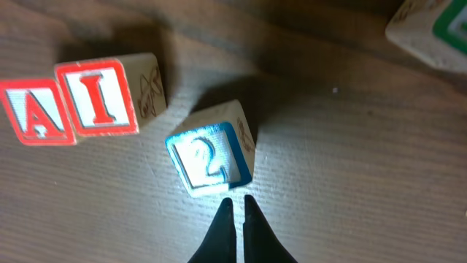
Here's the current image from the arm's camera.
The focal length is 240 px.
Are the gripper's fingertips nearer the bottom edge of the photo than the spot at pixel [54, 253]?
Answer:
no
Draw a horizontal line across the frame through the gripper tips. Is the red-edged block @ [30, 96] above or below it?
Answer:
above
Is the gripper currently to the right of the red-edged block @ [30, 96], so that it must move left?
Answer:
yes
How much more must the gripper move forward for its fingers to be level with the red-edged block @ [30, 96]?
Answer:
approx. 0.8 inches
